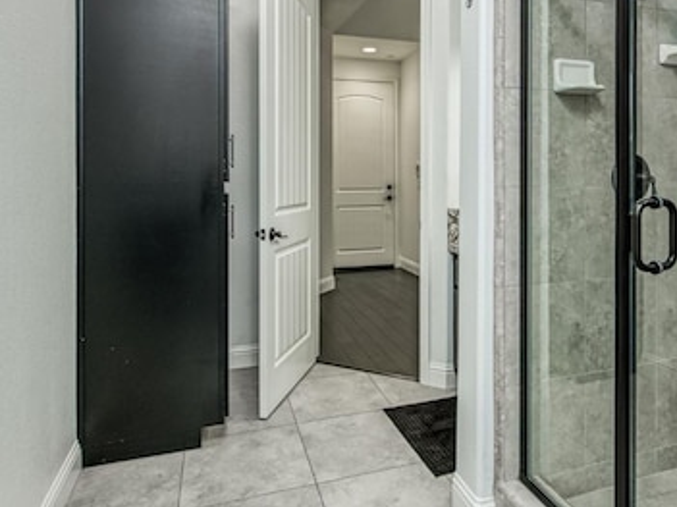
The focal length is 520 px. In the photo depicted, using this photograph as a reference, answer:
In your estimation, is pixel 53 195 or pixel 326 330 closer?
pixel 53 195

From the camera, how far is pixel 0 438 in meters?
1.54

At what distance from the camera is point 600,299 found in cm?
148

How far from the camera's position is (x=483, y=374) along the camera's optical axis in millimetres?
1699

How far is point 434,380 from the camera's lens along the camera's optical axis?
2930 mm

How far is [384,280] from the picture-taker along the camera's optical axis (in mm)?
5789

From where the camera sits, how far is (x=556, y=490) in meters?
1.60

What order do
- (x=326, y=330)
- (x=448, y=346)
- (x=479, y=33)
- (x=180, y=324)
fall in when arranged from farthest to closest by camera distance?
1. (x=326, y=330)
2. (x=448, y=346)
3. (x=180, y=324)
4. (x=479, y=33)

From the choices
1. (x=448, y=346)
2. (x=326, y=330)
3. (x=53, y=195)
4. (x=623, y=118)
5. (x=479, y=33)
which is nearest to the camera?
(x=623, y=118)

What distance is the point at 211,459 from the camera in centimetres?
230

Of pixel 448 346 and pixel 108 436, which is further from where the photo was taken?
pixel 448 346

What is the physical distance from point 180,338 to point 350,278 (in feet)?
12.4

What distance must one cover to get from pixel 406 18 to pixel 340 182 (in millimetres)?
2403

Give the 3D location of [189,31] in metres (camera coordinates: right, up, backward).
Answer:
(-0.59, 0.90, -2.11)

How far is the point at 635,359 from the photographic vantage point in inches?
54.8

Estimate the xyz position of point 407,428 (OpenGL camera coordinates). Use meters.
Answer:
(0.33, -0.78, -2.47)

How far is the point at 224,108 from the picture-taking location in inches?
85.7

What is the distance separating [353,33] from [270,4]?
9.14ft

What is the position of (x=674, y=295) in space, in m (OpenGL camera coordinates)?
(1.16, -0.15, -1.71)

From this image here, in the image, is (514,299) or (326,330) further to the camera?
(326,330)

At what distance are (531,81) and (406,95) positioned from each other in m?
4.80

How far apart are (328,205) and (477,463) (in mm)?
3576

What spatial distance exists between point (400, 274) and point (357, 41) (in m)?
2.66
